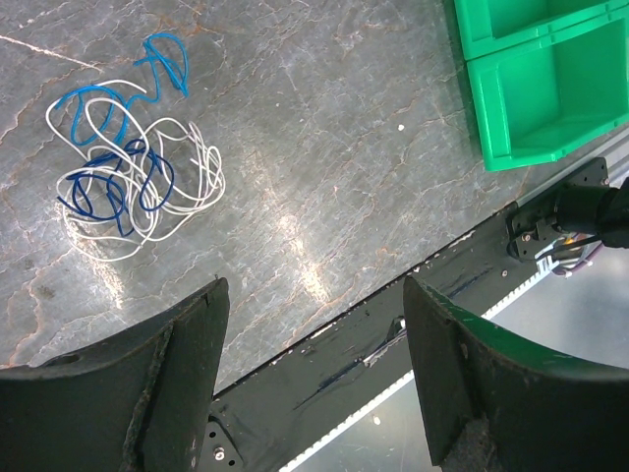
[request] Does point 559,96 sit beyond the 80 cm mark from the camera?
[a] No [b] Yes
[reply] a
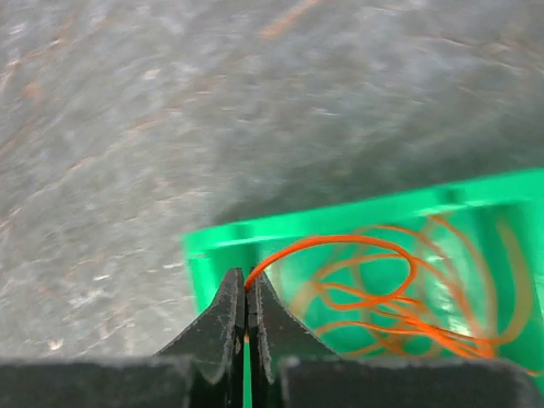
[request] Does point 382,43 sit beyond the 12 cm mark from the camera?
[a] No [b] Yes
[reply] b
